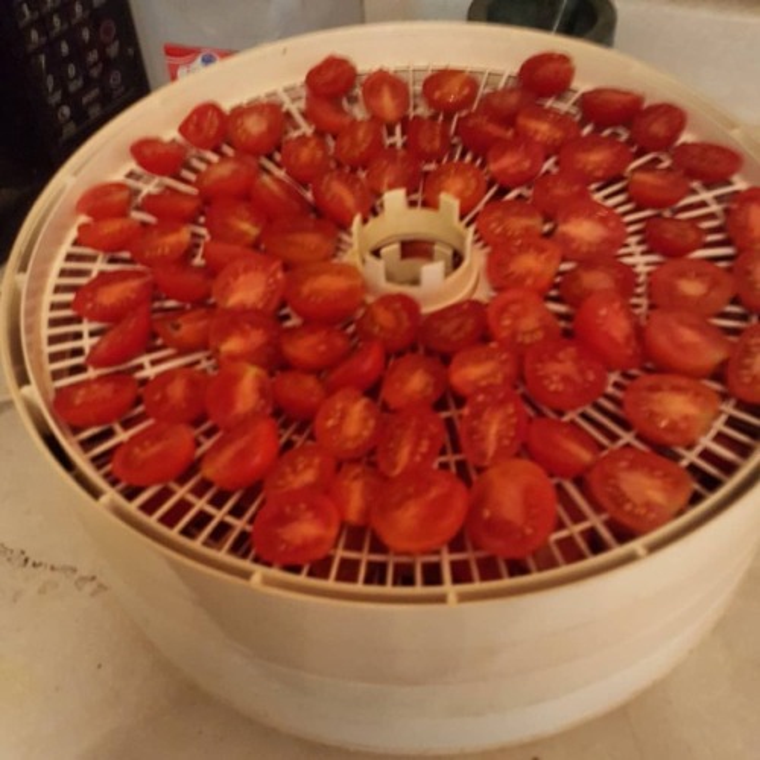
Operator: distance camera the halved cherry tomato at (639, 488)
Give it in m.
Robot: about 0.511 m
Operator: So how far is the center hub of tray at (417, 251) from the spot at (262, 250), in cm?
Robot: about 6.2 cm
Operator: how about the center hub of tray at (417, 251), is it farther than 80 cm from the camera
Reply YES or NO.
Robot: NO
